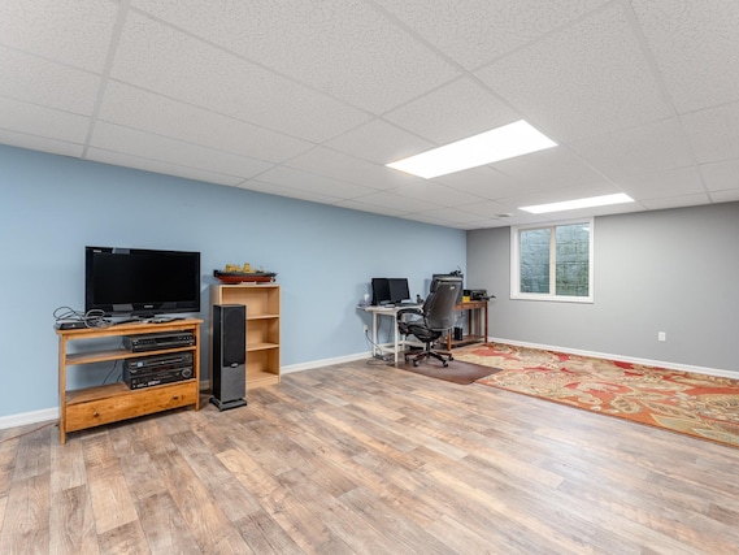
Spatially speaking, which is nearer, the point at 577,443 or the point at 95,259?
the point at 577,443

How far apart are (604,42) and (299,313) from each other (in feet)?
12.8

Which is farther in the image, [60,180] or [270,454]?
[60,180]

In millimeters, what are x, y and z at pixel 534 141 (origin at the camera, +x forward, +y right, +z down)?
(2532, 1202, -991)

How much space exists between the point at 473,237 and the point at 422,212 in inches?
87.9

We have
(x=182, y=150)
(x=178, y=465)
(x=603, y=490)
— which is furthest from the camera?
(x=182, y=150)

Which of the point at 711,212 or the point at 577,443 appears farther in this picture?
the point at 711,212

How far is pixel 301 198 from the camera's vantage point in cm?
446

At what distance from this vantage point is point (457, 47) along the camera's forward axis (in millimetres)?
1510

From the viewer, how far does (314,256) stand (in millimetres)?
4700

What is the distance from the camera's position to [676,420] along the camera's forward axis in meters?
2.88

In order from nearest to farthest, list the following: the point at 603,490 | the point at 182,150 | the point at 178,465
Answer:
1. the point at 603,490
2. the point at 178,465
3. the point at 182,150

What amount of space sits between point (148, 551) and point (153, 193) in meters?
3.00

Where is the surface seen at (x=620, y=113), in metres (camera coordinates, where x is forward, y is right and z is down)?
(2.05, 1.49, -0.97)

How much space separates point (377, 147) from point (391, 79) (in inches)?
35.7

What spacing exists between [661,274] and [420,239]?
3505mm

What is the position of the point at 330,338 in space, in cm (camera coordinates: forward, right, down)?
(489, -52, 84)

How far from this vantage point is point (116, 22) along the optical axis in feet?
4.80

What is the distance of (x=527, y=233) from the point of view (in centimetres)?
631

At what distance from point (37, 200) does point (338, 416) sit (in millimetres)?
3023

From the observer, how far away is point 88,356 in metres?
2.88

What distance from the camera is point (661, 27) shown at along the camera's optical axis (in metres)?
1.34

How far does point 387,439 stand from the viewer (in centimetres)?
262
